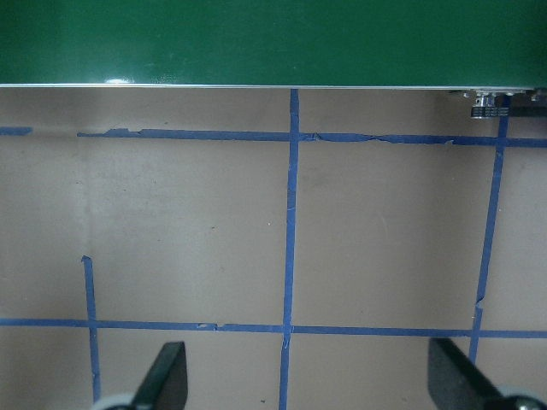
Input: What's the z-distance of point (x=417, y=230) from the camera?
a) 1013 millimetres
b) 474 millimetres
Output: b
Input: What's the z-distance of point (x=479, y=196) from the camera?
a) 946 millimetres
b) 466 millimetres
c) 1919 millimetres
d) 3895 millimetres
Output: b
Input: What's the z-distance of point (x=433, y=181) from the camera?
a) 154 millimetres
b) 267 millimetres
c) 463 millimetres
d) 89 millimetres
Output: c
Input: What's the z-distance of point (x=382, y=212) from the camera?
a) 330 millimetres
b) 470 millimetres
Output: b
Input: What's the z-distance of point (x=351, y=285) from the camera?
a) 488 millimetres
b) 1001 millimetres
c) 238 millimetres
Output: a
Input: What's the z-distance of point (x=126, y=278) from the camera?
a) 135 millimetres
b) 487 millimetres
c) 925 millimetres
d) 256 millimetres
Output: b
